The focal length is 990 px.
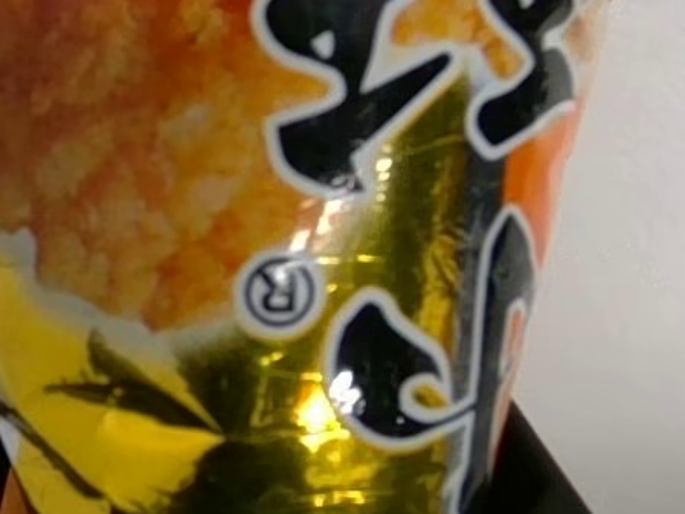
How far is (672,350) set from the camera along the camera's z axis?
0.659 feet

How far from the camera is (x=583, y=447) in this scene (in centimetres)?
19.9

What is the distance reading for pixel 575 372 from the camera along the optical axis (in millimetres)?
200

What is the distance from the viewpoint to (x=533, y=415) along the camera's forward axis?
7.82 inches

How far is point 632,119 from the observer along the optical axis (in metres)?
0.204

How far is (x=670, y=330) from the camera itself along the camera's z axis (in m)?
0.201

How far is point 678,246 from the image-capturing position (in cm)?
20.2

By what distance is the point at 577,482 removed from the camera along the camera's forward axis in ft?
0.651

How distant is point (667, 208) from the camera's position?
20.3 centimetres
